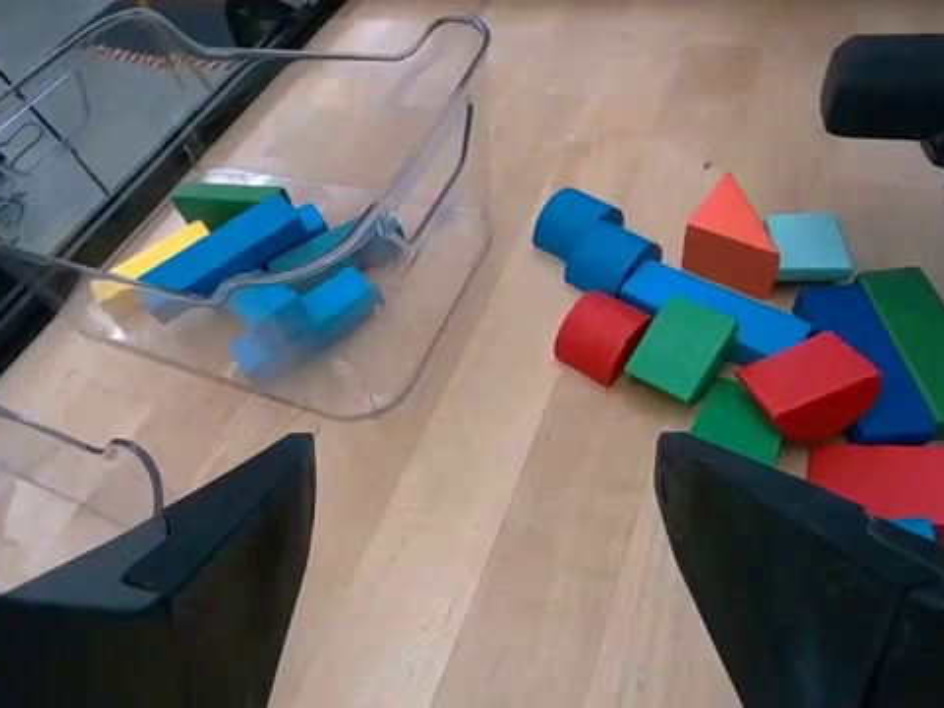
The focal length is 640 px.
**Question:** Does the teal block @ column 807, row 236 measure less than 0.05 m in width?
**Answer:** yes

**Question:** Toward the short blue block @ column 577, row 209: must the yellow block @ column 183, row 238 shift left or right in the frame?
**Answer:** right

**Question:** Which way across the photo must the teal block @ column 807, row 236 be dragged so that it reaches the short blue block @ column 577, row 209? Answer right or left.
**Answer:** left

